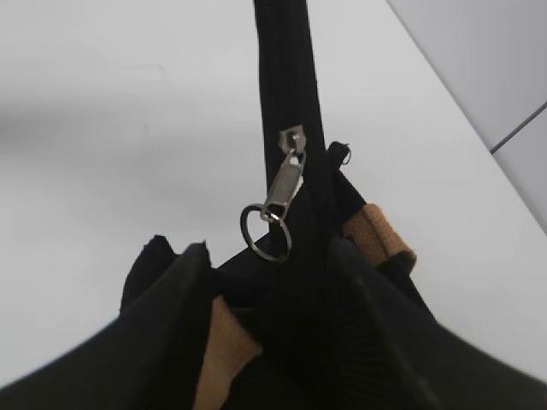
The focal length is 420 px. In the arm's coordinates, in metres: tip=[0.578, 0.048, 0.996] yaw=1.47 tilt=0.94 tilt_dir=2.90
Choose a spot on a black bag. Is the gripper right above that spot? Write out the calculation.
Black bag: pixel (335, 329)
Where the gripper would land: (250, 307)
Gap right in the image ≈ 0.016 m
Gap up in the image ≈ -0.015 m
Image right, in the arm's axes = (cos(yaw), sin(yaw)) = (cos(1.47), sin(1.47)) = (0.101, 0.995)
Image up, in the arm's axes = (-sin(yaw), cos(yaw)) = (-0.995, 0.101)
Move = gap right × image right + gap up × image up = 0.016 × (0.101, 0.995) + (-0.015) × (-0.995, 0.101) = (0.017, 0.014) m
New position = tip + move = (0.578, 0.048) + (0.017, 0.014) = (0.595, 0.062) m
Distance to move = √(0.017² + 0.014²) = 0.022 m
Lined up (within 0.02 m)? 0.022 ≥ 0.02, so no
